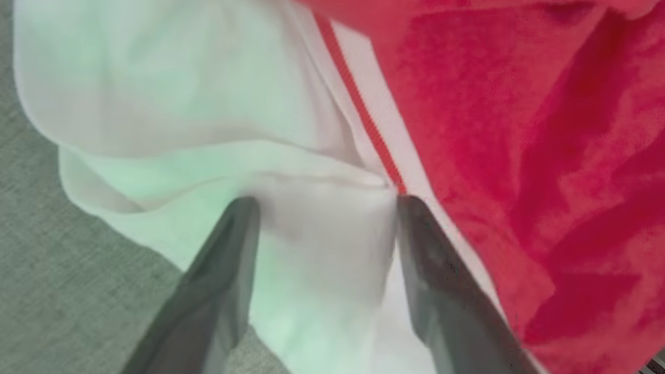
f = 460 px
Operator: Tell me the distance from the camera to the spot at pixel (177, 210).
Robot: Depth: 11.4 cm.
Operator: Tell me the distance from the camera to the spot at pixel (544, 126).
Robot: Depth: 14.4 cm.
Operator: Tell me the distance from the camera to the spot at pixel (70, 306).
Robot: Depth: 12.8 cm.
Operator: Tell me the distance from the camera to the spot at pixel (643, 63).
Robot: Depth: 13.7 cm.
